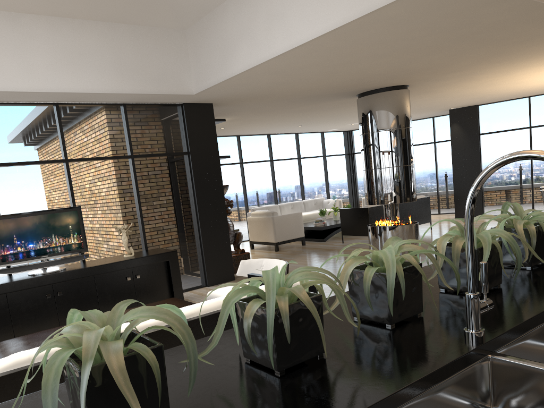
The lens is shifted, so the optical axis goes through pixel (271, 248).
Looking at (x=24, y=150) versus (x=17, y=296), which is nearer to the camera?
(x=17, y=296)

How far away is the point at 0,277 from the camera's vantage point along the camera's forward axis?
542 centimetres

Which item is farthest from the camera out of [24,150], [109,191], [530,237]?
[109,191]

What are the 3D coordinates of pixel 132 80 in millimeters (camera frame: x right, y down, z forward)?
(-1715, -2071, 5767)

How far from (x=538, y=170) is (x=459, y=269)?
442 inches

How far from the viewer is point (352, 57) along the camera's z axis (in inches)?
206

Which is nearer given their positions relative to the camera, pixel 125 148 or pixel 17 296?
pixel 17 296

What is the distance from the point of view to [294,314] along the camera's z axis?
103 centimetres

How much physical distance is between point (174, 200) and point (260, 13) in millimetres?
2947

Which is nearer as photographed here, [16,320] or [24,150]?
[16,320]

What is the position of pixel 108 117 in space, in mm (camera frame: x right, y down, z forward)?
(-2185, -1757, 6252)

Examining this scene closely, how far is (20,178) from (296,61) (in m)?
3.56

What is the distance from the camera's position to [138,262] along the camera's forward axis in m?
5.78

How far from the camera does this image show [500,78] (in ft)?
25.6

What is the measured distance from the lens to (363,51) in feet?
16.5

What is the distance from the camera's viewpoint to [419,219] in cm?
1027

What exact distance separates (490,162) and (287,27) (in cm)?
864

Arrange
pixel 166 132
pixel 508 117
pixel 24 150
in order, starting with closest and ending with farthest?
pixel 24 150, pixel 166 132, pixel 508 117

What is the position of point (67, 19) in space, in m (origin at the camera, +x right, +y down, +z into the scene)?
(-2.31, -2.58, 5.29)

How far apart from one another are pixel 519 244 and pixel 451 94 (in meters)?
8.37

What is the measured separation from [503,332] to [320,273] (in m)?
0.46

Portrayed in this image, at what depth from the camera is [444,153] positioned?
1312 centimetres

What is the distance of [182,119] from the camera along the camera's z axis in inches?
269
